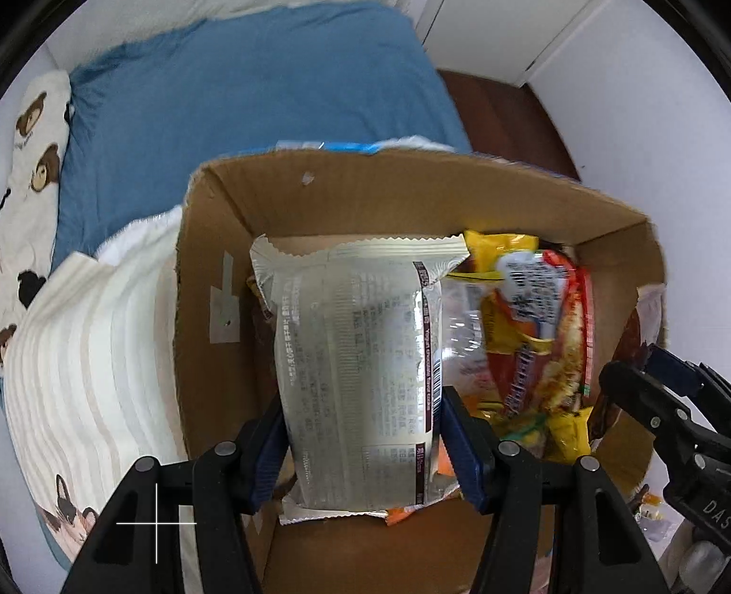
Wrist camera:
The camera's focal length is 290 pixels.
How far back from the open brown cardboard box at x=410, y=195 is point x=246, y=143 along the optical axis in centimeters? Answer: 46.8 cm
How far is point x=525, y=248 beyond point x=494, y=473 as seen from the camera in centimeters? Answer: 16.3 cm
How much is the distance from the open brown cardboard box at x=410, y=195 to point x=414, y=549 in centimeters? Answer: 25.6 cm
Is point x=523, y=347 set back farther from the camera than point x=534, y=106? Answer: no
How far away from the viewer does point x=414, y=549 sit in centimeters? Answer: 15.7 cm
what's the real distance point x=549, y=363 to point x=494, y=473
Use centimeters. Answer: 18.2 cm
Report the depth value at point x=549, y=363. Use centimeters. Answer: 20.4 cm
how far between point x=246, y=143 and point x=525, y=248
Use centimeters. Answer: 71.2 cm
